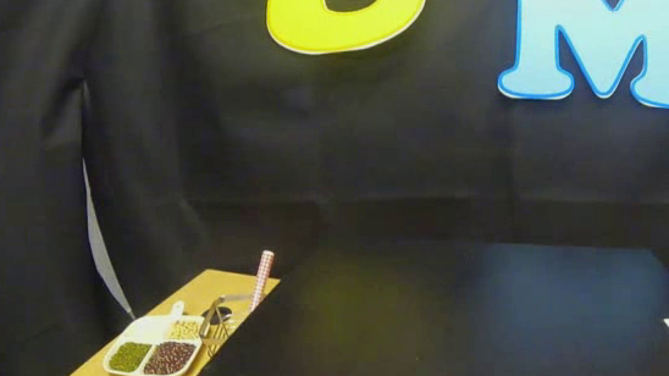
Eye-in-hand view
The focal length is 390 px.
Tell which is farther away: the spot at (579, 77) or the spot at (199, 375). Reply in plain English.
The spot at (579, 77) lies farther out.
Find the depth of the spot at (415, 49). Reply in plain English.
Its depth is about 558 mm.
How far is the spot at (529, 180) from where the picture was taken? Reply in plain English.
It's about 531 mm away.
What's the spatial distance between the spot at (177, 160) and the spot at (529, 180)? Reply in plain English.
Estimated: 626 mm.
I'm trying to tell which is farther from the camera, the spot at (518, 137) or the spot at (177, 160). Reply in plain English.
The farther one is the spot at (177, 160).
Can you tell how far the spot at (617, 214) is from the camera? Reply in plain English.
The camera is 490 mm from the spot at (617, 214).
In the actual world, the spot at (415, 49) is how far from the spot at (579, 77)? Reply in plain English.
~250 mm
